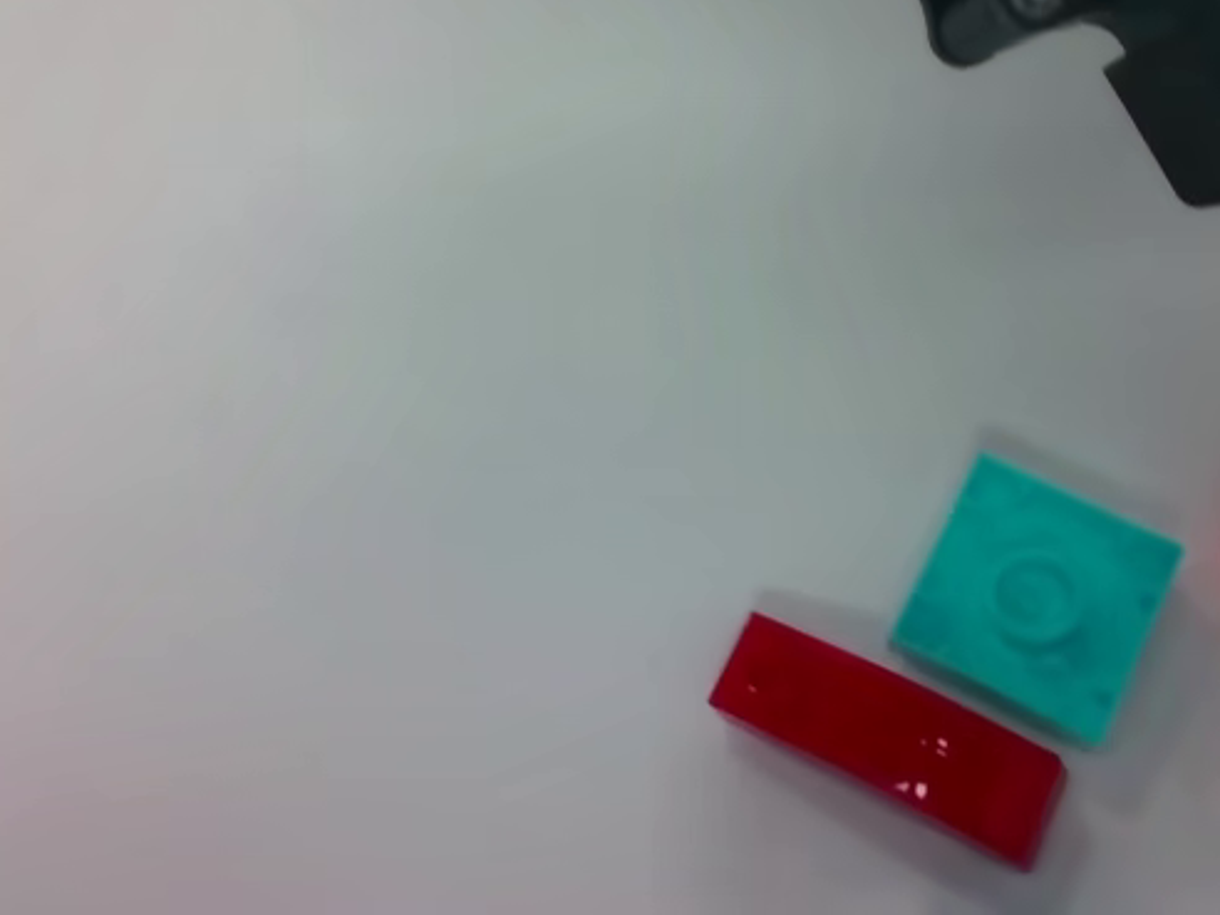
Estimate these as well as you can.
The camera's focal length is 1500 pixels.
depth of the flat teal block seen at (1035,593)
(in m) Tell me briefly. Roughly 0.22 metres.
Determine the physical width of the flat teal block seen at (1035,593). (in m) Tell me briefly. Probably around 0.03 metres.
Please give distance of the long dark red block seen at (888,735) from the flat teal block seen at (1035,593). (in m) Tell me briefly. Straight line: 0.03 metres.
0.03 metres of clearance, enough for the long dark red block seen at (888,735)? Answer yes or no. yes
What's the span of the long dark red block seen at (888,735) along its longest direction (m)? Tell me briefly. Around 0.05 metres, longest side.
